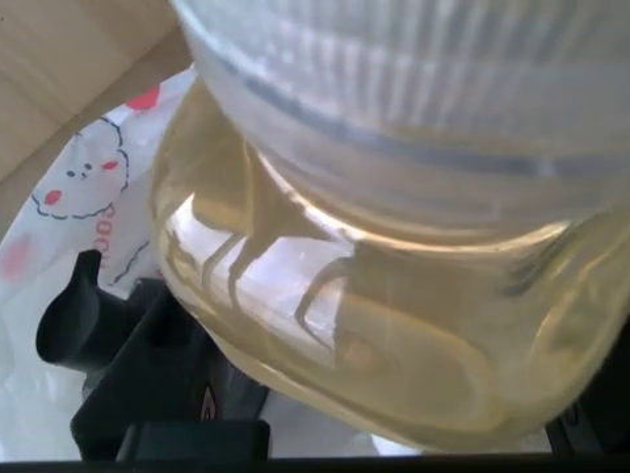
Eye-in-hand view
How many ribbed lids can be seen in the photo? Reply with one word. One
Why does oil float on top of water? Oil floats because it is less dense than water and does not mix with it.
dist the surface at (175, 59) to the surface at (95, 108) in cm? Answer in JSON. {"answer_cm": 10.5}
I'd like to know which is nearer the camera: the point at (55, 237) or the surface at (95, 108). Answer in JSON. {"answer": "point at (55, 237)"}
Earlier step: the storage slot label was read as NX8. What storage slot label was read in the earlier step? NX8
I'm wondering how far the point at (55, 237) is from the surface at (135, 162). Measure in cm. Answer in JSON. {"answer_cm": 6.8}
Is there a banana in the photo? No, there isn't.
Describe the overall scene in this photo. A clear container with a ribbed lid and a pale yellow tint fills much of the view. Behind it are dark black parts and a white sheet printed with a cartoon face and reddish spots. A light tan surface shows in the upper left corner.
